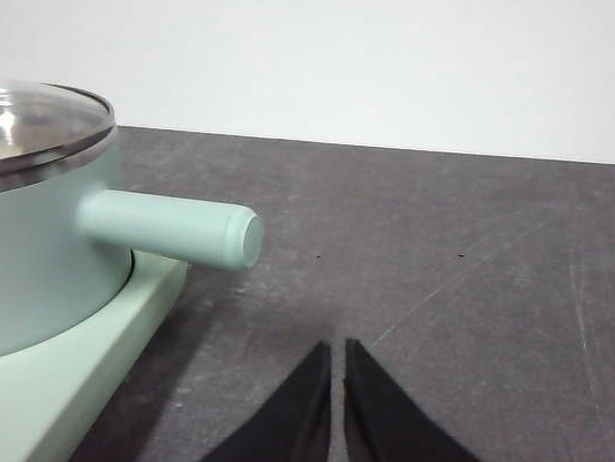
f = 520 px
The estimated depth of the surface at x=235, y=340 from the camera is 0.355 m.
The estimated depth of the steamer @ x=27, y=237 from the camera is 0.239 m.
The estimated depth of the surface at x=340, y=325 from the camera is 0.372 m.
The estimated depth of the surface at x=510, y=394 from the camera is 0.313 m.
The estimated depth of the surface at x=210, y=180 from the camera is 0.605 m.
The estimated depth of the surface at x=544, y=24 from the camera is 0.632 m.
